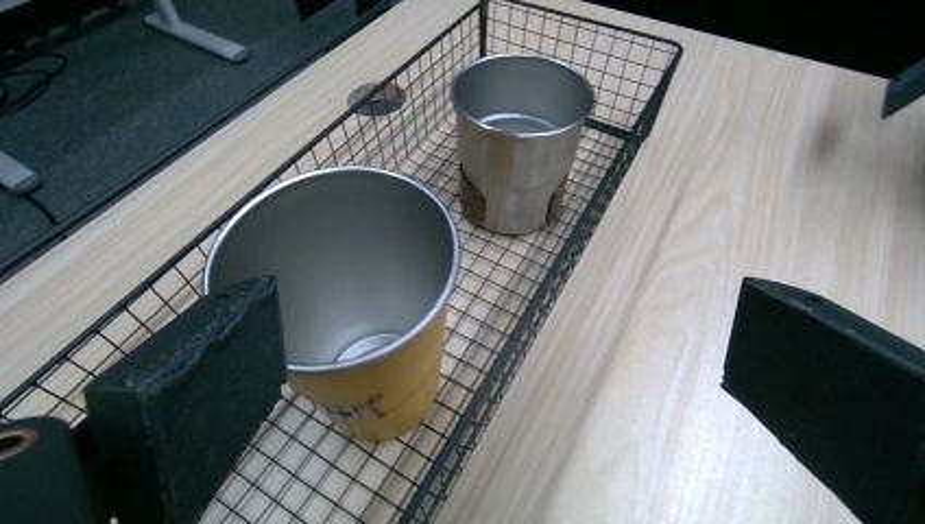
How long is the cup near (522, 94), as best you can tell?
[1] 0.192m
[2] 0.352m
[3] 0.105m
3
will need to grip the cup near (522, 94), how wide is it
[1] 0.042m
[2] 0.063m
2
